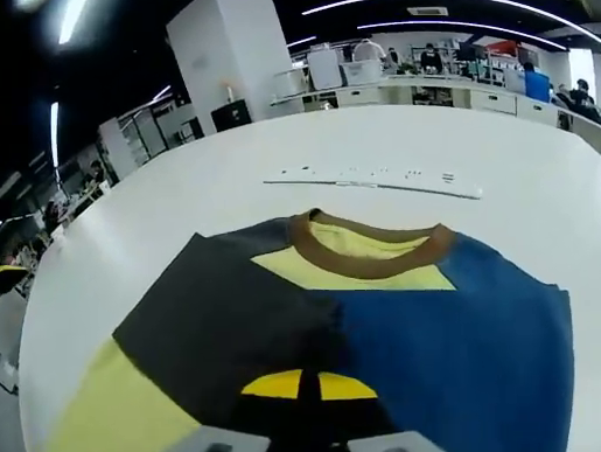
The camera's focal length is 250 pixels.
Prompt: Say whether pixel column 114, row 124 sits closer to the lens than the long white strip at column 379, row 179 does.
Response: no

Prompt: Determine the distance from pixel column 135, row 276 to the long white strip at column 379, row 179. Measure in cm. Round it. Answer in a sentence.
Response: The direct distance between pixel column 135, row 276 and the long white strip at column 379, row 179 works out to 33 cm.

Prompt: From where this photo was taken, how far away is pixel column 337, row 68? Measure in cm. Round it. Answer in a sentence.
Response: From where the picture was taken, pixel column 337, row 68 is about 191 cm away.

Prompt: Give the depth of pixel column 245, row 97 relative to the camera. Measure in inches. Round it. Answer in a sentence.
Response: The z-distance from the camera to pixel column 245, row 97 is 100 in.

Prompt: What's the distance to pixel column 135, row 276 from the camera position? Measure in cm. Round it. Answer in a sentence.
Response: From where the picture was taken, pixel column 135, row 276 is about 26 cm away.

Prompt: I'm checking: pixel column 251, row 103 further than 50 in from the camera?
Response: yes

